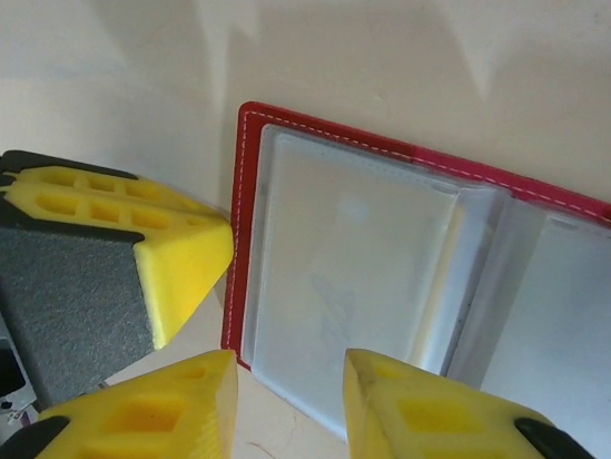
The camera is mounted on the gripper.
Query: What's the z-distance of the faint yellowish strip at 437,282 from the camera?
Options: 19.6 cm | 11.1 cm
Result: 11.1 cm
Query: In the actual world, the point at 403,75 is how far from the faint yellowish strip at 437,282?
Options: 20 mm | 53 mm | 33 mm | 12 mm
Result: 53 mm
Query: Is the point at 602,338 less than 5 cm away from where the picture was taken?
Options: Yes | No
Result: No
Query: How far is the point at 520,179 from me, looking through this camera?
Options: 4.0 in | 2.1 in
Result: 4.0 in
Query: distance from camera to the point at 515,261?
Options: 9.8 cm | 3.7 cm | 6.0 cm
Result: 9.8 cm
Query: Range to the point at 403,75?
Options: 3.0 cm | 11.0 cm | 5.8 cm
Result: 11.0 cm
